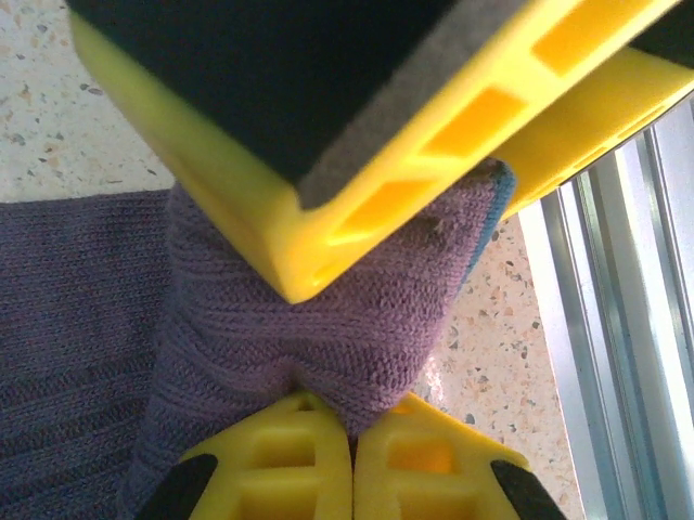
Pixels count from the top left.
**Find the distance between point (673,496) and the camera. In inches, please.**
6.4 inches

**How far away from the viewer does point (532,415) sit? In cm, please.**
13.8 centimetres

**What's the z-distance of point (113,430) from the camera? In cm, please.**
10.2 centimetres

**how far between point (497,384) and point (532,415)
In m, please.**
0.018 metres

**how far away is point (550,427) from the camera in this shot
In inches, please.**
5.5 inches

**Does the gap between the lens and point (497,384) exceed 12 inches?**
no

